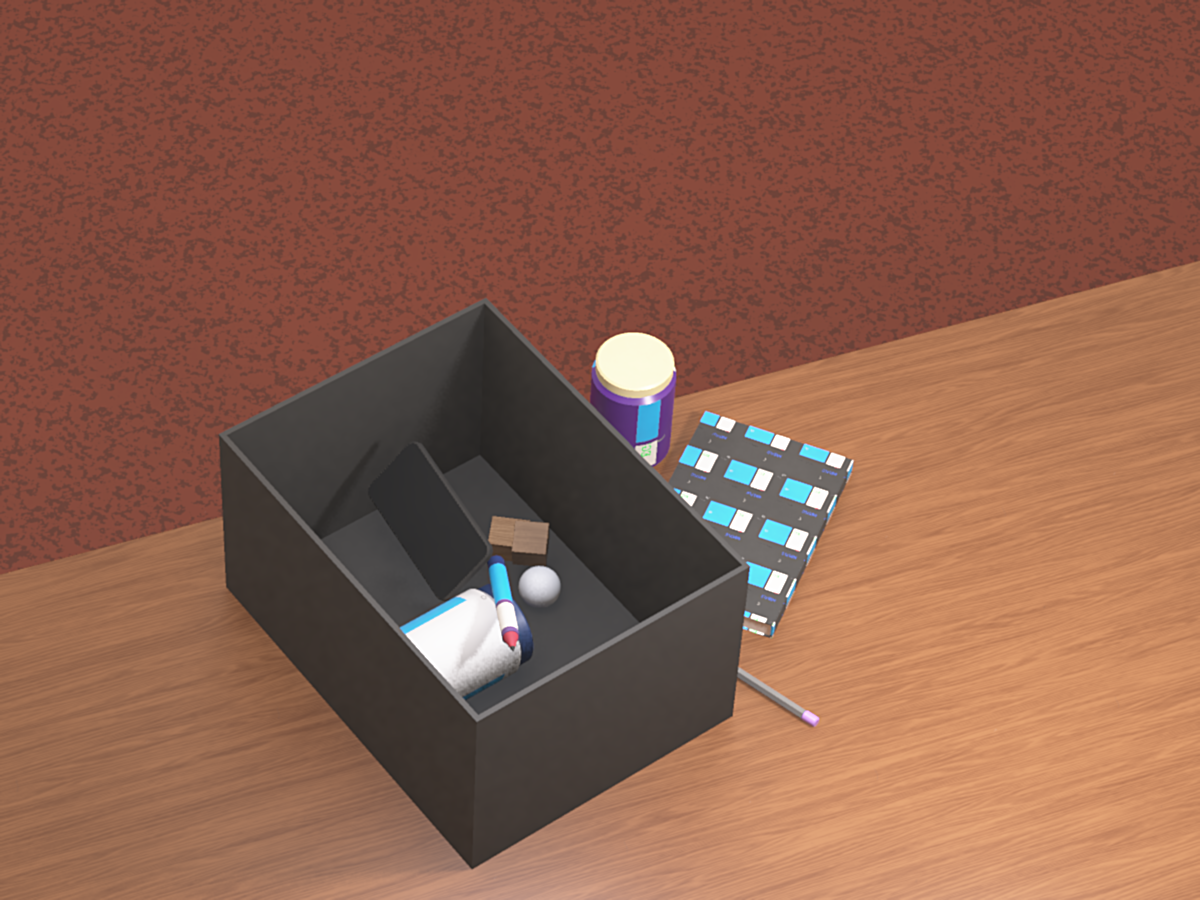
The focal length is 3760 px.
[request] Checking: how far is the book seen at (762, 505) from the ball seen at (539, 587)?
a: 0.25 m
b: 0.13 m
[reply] a
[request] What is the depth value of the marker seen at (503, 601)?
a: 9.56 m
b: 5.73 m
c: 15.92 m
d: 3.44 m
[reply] d
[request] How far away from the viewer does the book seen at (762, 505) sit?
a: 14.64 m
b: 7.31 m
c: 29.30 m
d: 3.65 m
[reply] d
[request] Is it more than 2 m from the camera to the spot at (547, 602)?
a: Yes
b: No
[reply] a
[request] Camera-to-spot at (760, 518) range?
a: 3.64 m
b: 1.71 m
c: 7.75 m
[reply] a
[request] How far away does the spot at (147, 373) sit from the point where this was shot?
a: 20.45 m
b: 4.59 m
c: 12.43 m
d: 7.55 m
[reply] b
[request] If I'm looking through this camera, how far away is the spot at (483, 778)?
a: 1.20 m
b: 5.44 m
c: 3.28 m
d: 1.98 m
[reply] c
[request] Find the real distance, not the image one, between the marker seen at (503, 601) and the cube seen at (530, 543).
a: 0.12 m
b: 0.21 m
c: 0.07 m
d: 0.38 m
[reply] a
